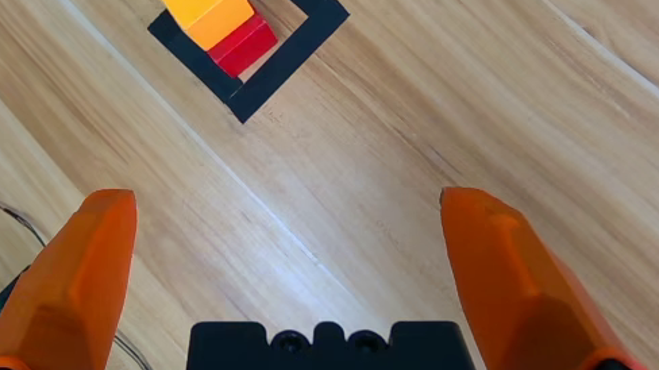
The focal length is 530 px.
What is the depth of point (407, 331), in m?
0.083
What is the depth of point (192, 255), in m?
0.365
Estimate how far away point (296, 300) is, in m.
0.349
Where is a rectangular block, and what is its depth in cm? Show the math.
Pixel: (249, 43)
Edges: (220, 66), (269, 26)
Size in pixels = √((269 - 220)² + (66 - 26)²) = 63 px
True size ≈ 4.0 cm
Depth = focal length × true size / size in pixels = 530 × 4.0 / 63 = 33.7 cm
